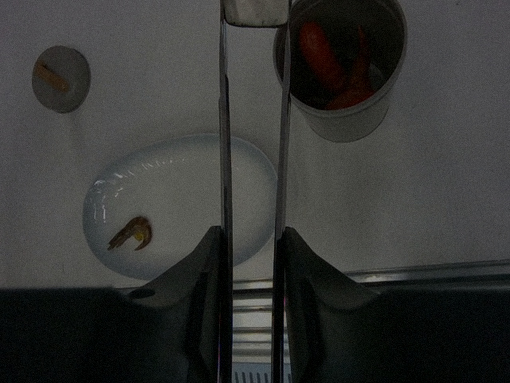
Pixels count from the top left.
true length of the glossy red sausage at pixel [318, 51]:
8 centimetres
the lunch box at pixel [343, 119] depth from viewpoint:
27 centimetres
